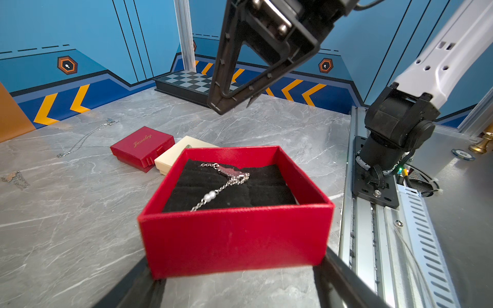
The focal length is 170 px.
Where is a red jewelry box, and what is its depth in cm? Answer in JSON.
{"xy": [250, 234], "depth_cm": 6.7}
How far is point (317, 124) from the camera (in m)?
0.503
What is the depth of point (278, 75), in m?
0.125
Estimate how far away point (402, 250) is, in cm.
24.7
